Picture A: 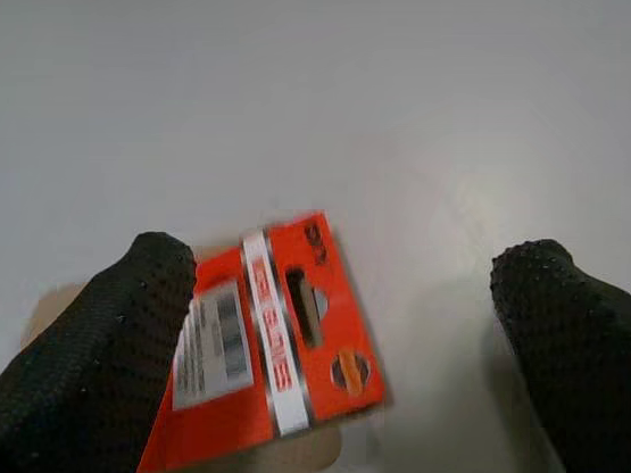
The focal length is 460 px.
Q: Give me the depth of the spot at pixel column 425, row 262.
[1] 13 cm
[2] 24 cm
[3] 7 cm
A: [1] 13 cm
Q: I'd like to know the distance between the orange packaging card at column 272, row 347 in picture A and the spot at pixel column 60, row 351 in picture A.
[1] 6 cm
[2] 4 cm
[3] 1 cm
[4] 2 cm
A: [1] 6 cm
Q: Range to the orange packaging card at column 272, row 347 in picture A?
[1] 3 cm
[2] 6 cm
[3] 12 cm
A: [3] 12 cm
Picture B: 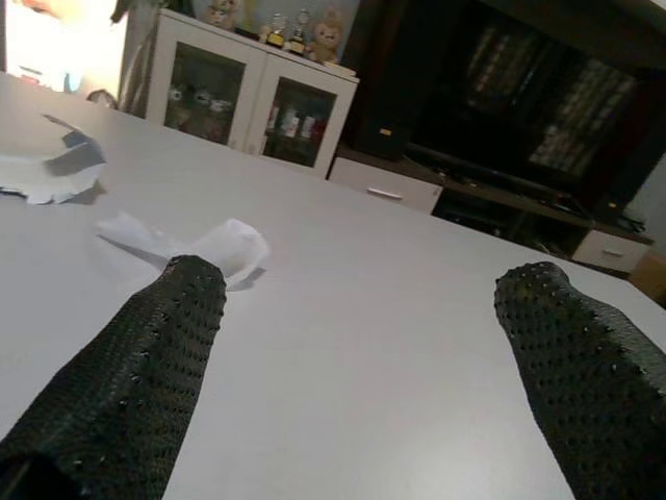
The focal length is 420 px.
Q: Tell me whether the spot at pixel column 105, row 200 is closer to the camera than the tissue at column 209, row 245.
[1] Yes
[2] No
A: [2] No
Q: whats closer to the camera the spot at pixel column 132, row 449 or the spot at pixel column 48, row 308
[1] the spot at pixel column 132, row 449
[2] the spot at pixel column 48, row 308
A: [1] the spot at pixel column 132, row 449
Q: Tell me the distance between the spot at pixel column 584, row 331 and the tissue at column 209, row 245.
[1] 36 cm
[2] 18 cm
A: [1] 36 cm
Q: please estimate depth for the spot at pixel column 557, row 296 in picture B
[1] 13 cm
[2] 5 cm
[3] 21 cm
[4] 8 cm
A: [4] 8 cm
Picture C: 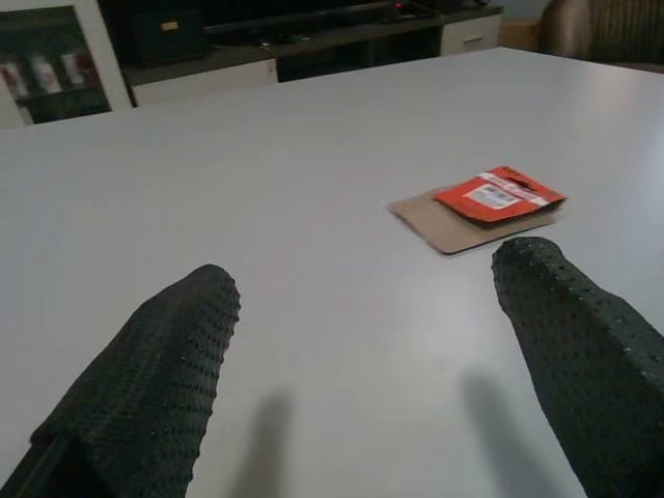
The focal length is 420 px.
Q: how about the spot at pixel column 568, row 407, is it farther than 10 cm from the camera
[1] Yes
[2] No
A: [2] No
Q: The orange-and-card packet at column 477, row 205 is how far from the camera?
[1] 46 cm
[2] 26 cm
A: [2] 26 cm
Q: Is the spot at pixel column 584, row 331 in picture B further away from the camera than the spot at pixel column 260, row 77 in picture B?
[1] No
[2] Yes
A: [1] No
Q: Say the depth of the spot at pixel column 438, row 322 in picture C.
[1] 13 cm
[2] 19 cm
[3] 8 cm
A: [2] 19 cm
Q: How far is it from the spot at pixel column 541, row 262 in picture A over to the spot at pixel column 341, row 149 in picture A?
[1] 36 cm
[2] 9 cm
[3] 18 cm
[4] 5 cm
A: [2] 9 cm
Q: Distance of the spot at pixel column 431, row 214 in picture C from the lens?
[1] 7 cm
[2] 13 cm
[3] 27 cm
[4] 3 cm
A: [3] 27 cm
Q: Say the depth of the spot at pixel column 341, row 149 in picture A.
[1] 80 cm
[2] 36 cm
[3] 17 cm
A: [3] 17 cm
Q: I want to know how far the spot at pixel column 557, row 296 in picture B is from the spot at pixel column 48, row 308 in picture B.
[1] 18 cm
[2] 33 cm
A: [2] 33 cm
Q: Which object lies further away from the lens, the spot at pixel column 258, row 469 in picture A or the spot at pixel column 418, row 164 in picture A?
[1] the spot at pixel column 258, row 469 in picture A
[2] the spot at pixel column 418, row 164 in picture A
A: [2] the spot at pixel column 418, row 164 in picture A
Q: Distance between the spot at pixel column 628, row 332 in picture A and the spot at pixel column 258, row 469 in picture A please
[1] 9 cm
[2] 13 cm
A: [1] 9 cm
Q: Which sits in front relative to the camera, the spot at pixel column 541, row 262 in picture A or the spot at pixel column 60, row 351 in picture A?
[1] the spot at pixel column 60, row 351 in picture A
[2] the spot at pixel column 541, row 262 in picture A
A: [1] the spot at pixel column 60, row 351 in picture A
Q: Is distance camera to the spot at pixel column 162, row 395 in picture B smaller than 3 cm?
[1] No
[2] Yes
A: [1] No
